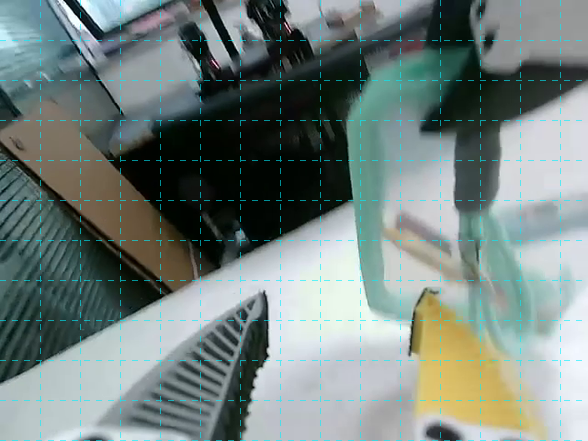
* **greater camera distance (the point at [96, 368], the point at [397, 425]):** the point at [96, 368]
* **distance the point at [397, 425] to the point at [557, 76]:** 0.273 m
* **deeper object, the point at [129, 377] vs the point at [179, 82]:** the point at [179, 82]
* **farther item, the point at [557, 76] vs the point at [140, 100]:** the point at [140, 100]
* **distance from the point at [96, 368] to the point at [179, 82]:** 1.940 m
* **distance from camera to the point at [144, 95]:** 2.208 m
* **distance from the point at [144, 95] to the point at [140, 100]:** 0.039 m
